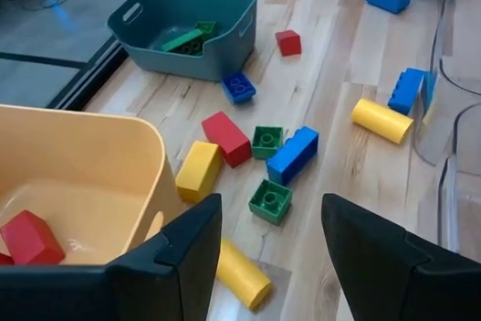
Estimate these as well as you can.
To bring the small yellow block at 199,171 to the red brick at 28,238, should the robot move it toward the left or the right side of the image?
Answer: Left
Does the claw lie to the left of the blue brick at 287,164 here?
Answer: Yes
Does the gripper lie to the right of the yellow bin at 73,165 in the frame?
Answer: Yes
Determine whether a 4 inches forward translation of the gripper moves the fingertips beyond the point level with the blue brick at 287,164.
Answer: No
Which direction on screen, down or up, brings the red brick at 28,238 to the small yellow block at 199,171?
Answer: Up
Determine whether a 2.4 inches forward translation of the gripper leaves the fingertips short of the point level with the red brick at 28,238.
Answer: Yes
